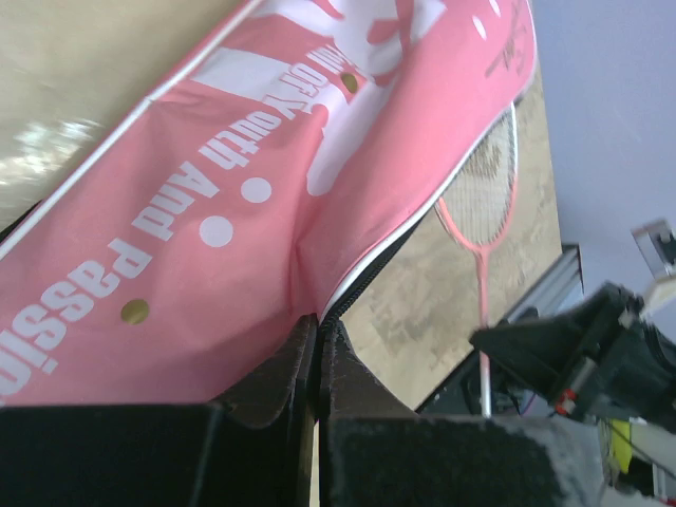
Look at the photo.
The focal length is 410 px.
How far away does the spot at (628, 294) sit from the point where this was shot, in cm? It's about 31 centimetres away.
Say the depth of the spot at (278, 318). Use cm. The spot at (278, 318) sits about 14 centimetres away.
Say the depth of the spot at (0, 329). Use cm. It's 15 centimetres away.
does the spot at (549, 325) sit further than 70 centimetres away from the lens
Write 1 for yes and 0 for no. 0
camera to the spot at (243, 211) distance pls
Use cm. I'd estimate 15 centimetres.
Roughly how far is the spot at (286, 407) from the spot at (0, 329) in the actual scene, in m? Around 0.14 metres, point to point.
